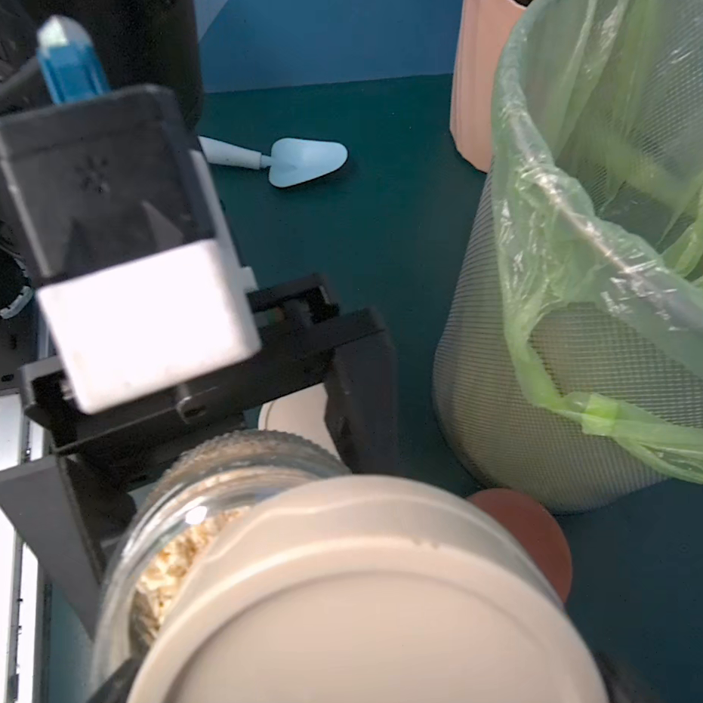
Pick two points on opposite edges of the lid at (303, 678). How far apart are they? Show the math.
Actual size ≈ 7.1 cm
Opposite edges: (137, 678), (599, 678)
Size in the image = 599 − 137 = 462 px
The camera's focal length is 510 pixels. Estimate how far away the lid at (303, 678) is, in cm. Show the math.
Depth = focal length × actual size ÷ size in the image = 510 × 7.1 ÷ 462 = 7.8 cm
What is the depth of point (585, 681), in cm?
7.8
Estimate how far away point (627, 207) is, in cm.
40.1
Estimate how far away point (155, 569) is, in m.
0.104
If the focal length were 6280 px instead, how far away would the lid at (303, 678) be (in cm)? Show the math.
Depth = focal length × actual size ÷ size in the image = 6280 × 7.1 ÷ 462 = 96.5 cm
